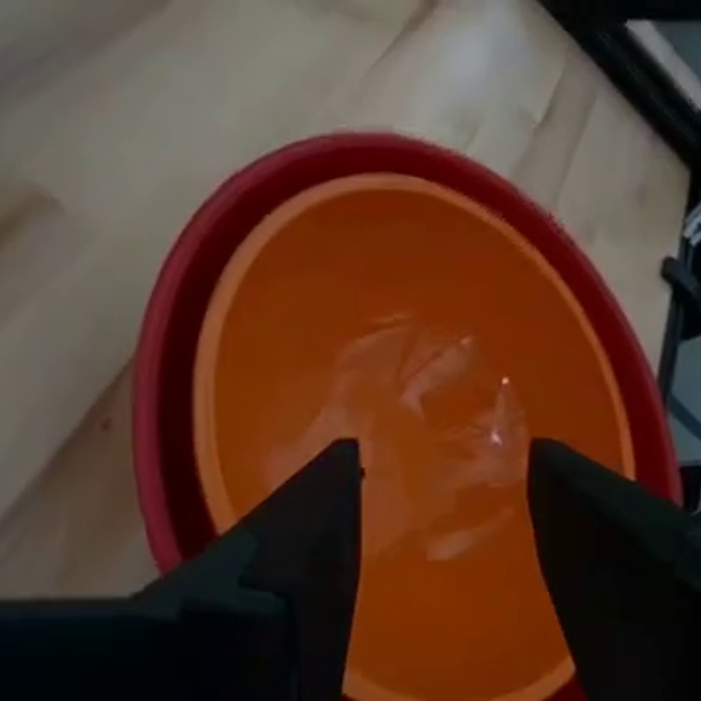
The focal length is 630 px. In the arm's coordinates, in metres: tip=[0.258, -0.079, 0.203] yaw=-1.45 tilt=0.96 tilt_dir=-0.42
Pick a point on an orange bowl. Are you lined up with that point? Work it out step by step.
Orange bowl: pixel (413, 370)
Spot straight below the gripper: (127, 573)
Offset right in the image ≈ 0.109 m
Offset up in the image ≈ 0.101 m
Image right, in the arm's axes = (cos(yaw), sin(yaw)) = (cos(-1.45), sin(-1.45)) = (0.121, -0.993)
Image up, in the arm's axes = (-sin(yaw), cos(yaw)) = (0.993, 0.121)
Move = offset right × image right + offset up × image up = 0.109 × (0.121, -0.993) + 0.101 × (0.993, 0.121) = (0.113, -0.096) m
Goal = tip + move = (0.258, -0.079) + (0.113, -0.096) = (0.371, -0.175) m
Distance to move = √(0.113² + (-0.096)²) = 0.148 m
Lined up (within 0.02 m)? 0.148 ≥ 0.02, so no
